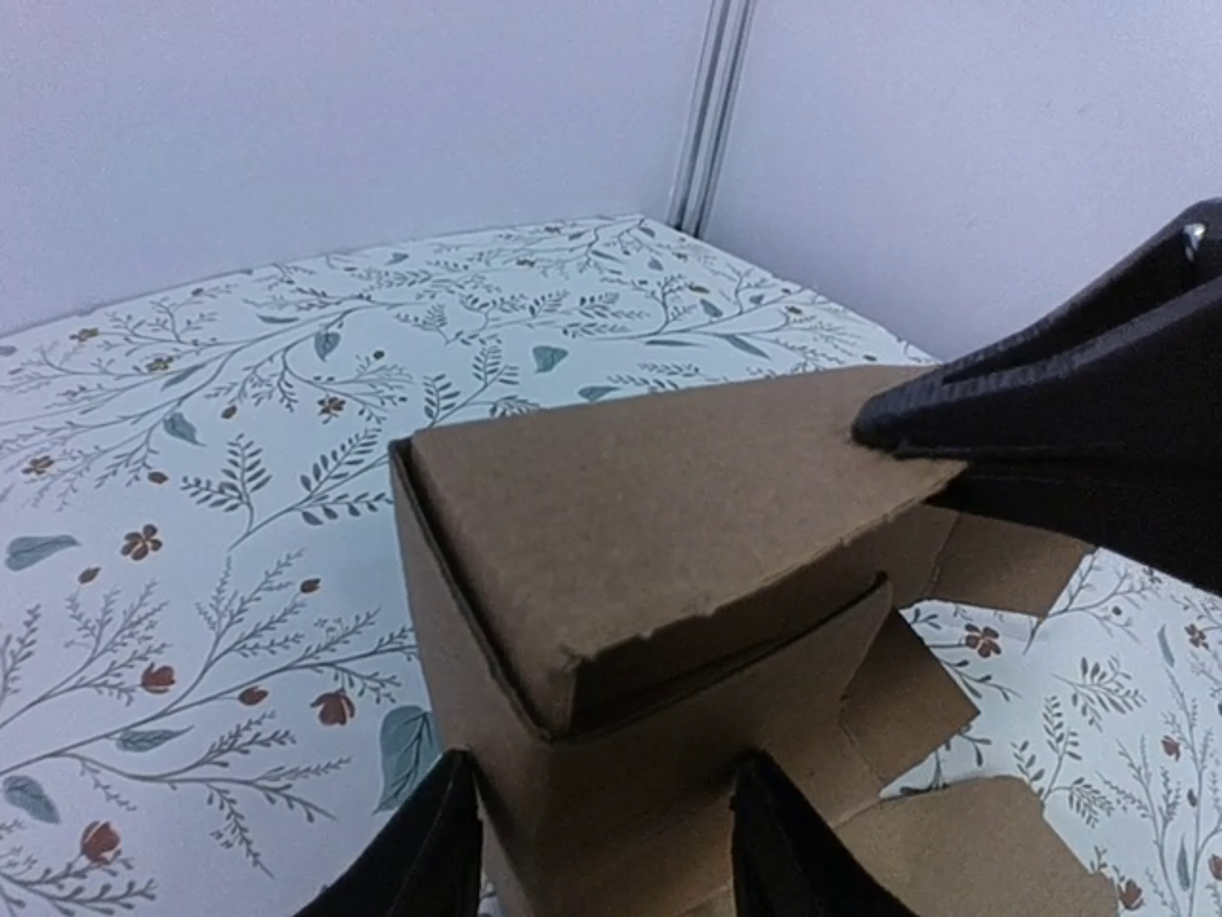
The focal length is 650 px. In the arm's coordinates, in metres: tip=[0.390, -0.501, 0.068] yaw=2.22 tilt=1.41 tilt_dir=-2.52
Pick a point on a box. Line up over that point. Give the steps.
Box: at (659, 583)
Going straight down, the gripper lands at: (607, 785)
Gap right in the image ~ -0.003 m
Gap up in the image ~ -0.003 m
Image right, in the arm's axes = (cos(yaw), sin(yaw)) = (cos(2.22), sin(2.22)) = (-0.605, 0.797)
Image up, in the arm's axes = (-sin(yaw), cos(yaw)) = (-0.797, -0.605)
Move = gap right * image right + gap up * image up = -0.003 * (-0.605, 0.797) + (-0.003) * (-0.797, -0.605) = (0.004, -0.001) m
New position = tip + move = (0.390, -0.501) + (0.004, -0.001) = (0.394, -0.502) m
Distance to move = sqrt(0.004**2 + (-0.001)**2) = 0.004 m
Lined up before moving (within 0.02 m)? 0.004 < 0.02, so yes
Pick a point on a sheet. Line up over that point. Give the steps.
Sheet: at (218, 726)
Going straight down, the gripper lands at: (607, 785)
Gap right in the image ~ -0.095 m
Gap up in the image ~ 0.030 m
Image right, in the arm's axes = (cos(yaw), sin(yaw)) = (cos(2.22), sin(2.22)) = (-0.605, 0.797)
Image up, in the arm's axes = (-sin(yaw), cos(yaw)) = (-0.797, -0.605)
Move = gap right * image right + gap up * image up = -0.095 * (-0.605, 0.797) + 0.030 * (-0.797, -0.605) = (0.034, -0.094) m
New position = tip + move = (0.390, -0.501) + (0.034, -0.094) = (0.424, -0.595) m
Distance to move = sqrt(0.034**2 + (-0.094)**2) = 0.100 m
Lined up before moving (within 0.02 m)? 0.100 >= 0.02, so no
